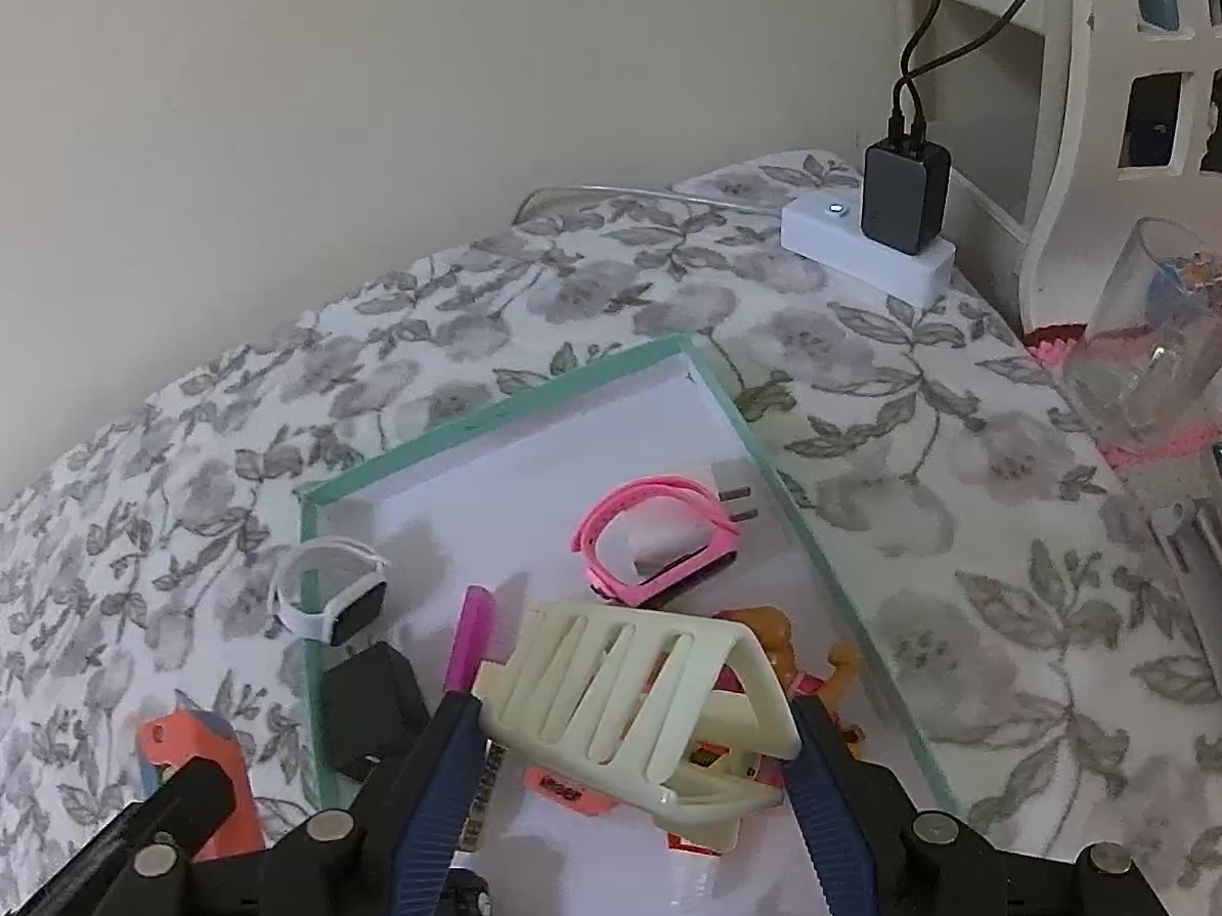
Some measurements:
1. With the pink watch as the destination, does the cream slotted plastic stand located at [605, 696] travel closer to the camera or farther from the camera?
farther
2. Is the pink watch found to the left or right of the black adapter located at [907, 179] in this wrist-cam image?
left
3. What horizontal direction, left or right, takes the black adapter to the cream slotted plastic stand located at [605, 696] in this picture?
left
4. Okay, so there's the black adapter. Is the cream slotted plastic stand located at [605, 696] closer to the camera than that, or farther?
closer
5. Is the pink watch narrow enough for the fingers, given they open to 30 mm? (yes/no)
no
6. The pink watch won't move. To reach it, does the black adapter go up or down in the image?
down
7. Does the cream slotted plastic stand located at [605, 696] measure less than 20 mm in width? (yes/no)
no
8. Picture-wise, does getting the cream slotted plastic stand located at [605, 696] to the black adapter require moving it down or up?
up
